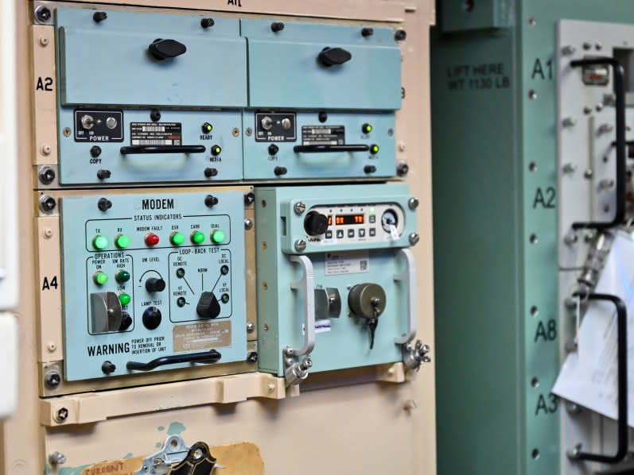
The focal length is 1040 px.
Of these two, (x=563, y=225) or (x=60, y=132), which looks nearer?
(x=60, y=132)

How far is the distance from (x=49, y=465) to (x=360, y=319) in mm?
896

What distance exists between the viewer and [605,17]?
3523 mm

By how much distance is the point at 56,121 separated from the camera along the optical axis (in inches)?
97.3

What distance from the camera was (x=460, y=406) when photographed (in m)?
3.67

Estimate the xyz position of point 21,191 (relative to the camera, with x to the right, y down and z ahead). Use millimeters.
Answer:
(-691, -109, 2444)

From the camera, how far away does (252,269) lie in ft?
9.15

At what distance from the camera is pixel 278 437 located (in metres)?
2.82

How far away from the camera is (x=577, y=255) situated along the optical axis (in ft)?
11.3

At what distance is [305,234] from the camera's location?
2.70 meters

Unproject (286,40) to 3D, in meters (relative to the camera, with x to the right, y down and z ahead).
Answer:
(-0.08, -0.53, 2.78)

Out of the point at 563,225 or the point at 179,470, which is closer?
the point at 179,470

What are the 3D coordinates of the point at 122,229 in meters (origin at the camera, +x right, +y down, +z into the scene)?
(-0.48, -0.02, 2.54)

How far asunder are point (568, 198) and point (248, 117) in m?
1.23

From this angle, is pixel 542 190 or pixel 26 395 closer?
pixel 26 395

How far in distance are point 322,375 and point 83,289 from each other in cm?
74

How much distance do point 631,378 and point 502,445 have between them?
1.58 feet

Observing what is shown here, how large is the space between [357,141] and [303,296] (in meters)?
0.50

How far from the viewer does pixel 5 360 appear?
4.48 ft

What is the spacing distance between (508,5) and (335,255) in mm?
1127

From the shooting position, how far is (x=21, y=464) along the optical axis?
2468 millimetres
